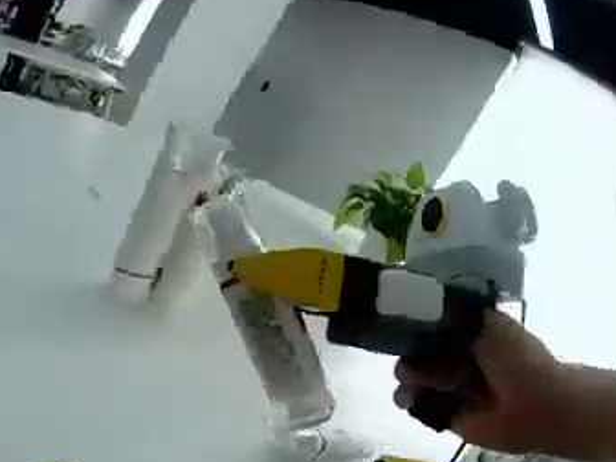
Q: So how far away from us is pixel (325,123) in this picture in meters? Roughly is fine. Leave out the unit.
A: 3.2
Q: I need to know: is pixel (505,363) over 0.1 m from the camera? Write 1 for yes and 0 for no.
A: 1
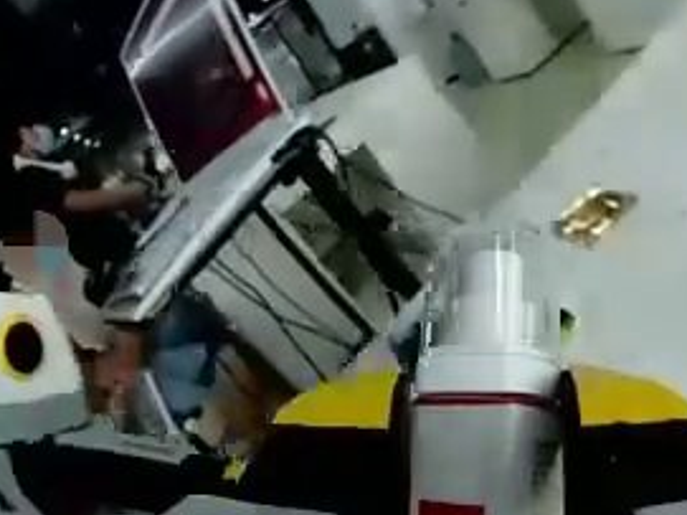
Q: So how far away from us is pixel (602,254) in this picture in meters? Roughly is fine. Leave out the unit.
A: 0.4
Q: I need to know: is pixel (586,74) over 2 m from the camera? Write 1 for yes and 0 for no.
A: 1
